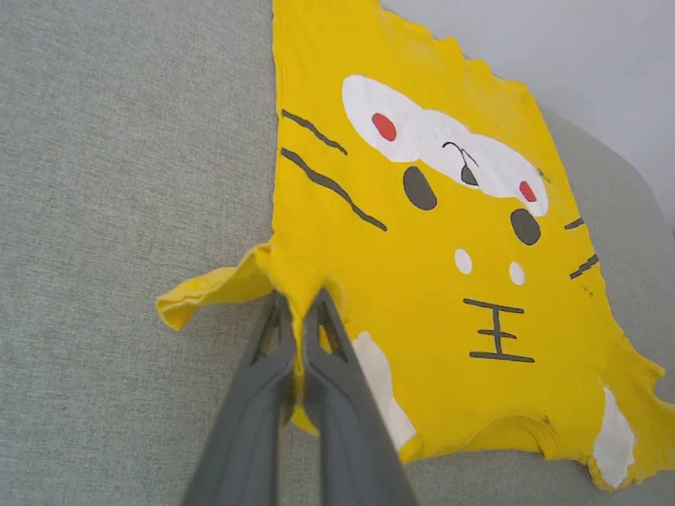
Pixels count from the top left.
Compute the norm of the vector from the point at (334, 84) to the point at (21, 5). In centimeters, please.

19.3 cm

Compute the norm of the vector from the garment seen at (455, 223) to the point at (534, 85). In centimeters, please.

51.5 cm

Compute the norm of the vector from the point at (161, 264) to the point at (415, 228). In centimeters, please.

16.7 cm

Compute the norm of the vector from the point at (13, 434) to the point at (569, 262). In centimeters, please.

41.3 cm

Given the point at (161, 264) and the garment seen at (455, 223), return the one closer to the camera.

The point at (161, 264)

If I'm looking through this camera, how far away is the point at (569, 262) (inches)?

15.4 in

